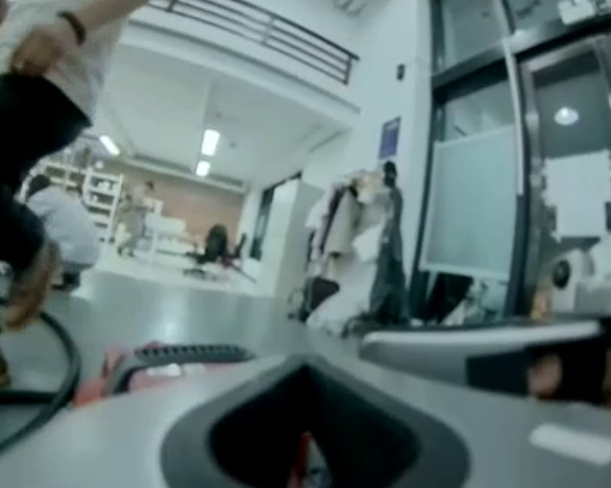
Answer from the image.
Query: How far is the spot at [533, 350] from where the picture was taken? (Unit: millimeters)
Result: around 68 millimeters
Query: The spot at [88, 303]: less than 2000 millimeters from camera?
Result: yes
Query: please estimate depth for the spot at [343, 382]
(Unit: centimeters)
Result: around 8.3 centimeters
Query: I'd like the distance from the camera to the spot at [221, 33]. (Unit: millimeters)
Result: around 2269 millimeters
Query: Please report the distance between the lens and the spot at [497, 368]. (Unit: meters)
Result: around 0.073 meters
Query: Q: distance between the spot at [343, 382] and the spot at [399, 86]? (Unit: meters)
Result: around 3.095 meters
